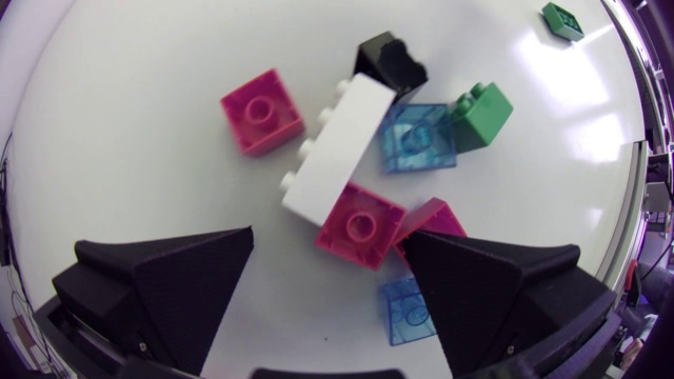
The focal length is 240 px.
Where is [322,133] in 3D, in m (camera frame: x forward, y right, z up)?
(0.098, -0.001, 0.016)

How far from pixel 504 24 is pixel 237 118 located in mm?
220

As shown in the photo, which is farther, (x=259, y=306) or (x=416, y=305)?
(x=259, y=306)

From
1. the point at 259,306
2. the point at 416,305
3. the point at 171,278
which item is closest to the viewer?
the point at 171,278

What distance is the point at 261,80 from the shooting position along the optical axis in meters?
0.108

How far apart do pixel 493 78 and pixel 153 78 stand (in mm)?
244

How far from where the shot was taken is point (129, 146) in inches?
5.12

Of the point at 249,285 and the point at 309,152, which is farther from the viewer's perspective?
the point at 249,285

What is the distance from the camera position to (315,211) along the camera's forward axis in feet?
0.311

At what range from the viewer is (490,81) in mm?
127

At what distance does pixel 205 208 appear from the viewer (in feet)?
0.413

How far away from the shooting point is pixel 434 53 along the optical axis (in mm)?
129

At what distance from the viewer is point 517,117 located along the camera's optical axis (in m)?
0.125

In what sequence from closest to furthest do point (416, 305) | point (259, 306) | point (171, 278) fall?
point (171, 278), point (416, 305), point (259, 306)

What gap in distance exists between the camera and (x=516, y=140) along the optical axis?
124 millimetres

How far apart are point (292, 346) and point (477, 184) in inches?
5.96

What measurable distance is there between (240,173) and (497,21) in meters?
0.228

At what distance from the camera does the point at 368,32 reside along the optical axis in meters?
0.131

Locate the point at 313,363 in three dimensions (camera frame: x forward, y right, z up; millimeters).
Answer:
(118, -8, -125)

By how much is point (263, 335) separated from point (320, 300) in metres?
0.046

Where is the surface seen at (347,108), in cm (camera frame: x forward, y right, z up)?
(9.7, 0.9, 2.6)

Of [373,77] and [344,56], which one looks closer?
[373,77]
